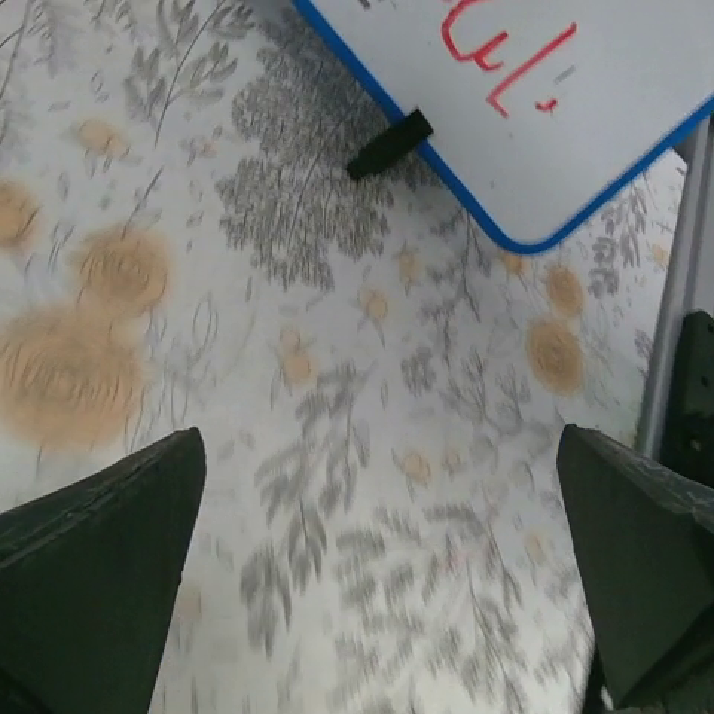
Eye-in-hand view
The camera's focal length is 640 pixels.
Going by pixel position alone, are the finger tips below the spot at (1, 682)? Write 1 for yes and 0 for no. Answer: 0.
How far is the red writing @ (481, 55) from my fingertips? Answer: Looks like 0.194 m.
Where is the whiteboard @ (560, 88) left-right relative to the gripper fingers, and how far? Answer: Estimate: 0.074 m to the right.
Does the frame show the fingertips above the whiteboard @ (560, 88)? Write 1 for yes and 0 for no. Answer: 0.
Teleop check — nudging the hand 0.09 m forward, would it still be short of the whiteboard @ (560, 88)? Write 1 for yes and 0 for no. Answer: 1
